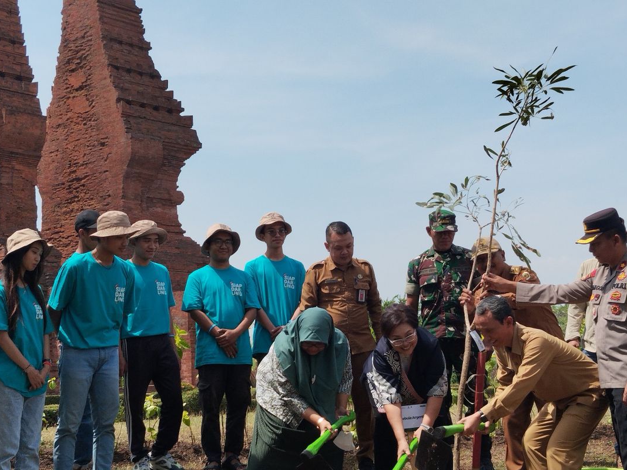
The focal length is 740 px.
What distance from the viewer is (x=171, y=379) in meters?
5.87

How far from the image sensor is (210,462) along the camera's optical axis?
5669mm

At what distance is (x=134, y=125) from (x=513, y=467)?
36.8 feet

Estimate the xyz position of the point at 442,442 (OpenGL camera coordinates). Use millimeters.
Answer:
(738, -1186, -4225)

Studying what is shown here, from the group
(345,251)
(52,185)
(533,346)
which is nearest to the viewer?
(533,346)

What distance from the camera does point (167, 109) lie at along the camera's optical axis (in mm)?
15233

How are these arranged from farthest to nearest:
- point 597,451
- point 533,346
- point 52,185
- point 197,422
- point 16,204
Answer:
point 52,185
point 16,204
point 197,422
point 597,451
point 533,346

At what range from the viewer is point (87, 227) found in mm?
5868

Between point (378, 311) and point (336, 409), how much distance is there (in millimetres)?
1391

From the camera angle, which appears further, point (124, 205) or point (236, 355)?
point (124, 205)

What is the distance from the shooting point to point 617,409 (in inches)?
171

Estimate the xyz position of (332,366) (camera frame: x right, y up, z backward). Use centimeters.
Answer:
(12, -81, -458)

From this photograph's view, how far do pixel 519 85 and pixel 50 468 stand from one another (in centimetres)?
496

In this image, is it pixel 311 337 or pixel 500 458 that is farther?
pixel 500 458

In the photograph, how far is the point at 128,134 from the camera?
14.4 m

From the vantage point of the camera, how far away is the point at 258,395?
477cm

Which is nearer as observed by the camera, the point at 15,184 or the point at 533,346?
the point at 533,346

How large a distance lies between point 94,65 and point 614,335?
13.1 m

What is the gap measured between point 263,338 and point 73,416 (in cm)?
174

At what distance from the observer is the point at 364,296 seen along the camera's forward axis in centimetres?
591

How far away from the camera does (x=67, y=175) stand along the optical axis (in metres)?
15.8

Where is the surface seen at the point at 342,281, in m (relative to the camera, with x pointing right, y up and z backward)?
(0.23, -0.37, -5.88)

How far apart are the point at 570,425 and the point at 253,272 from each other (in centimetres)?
302
